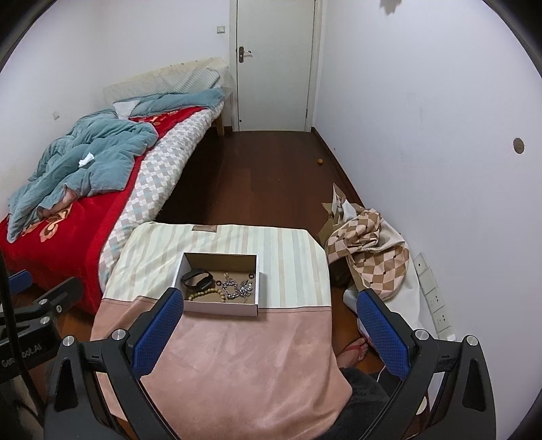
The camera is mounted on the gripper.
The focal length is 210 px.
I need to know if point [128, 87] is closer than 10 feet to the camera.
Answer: yep
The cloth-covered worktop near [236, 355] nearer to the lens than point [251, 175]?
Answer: yep
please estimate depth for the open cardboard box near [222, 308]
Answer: 1.3 feet
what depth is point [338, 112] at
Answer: 4.9 feet
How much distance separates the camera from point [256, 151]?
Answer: 6.3 feet
